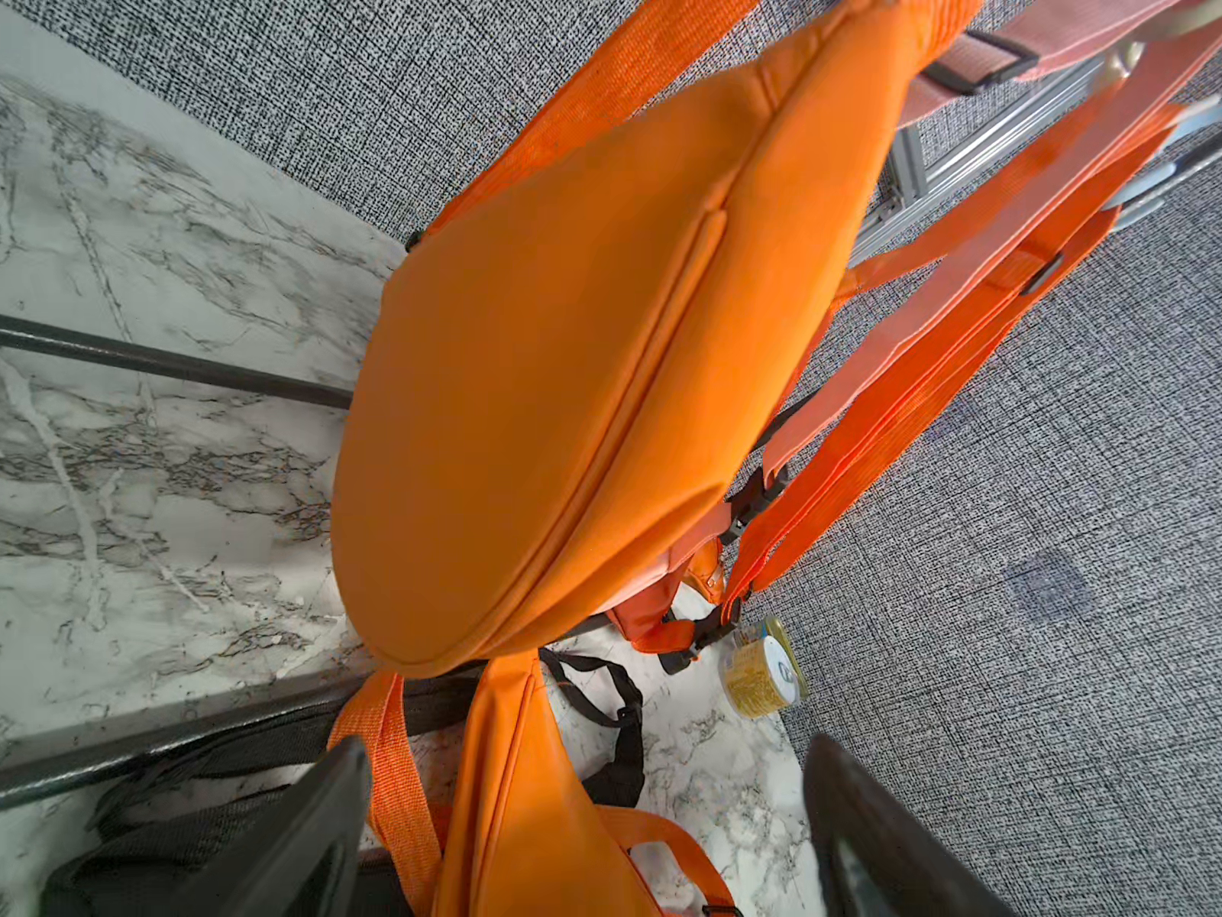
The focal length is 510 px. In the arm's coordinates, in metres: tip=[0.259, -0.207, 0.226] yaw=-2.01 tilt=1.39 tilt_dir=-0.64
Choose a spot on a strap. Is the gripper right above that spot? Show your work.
Strap: at (396, 792)
Where the gripper would land: (169, 913)
Offset right in the image ≈ 0.068 m
Offset up in the image ≈ 0.048 m
Image right, in the arm's axes = (cos(yaw), sin(yaw)) = (cos(-2.01), sin(-2.01)) = (-0.425, -0.905)
Image up, in the arm's axes = (-sin(yaw), cos(yaw)) = (0.905, -0.425)
Move = offset right * image right + offset up * image up = 0.068 * (-0.425, -0.905) + 0.048 * (0.905, -0.425) = (0.015, -0.082) m
New position = tip + move = (0.259, -0.207) + (0.015, -0.082) = (0.274, -0.289) m
Distance to move = sqrt(0.015^2 + (-0.082)^2) = 0.083 m
Lined up (within 0.02 m)? 0.083 >= 0.02, so no
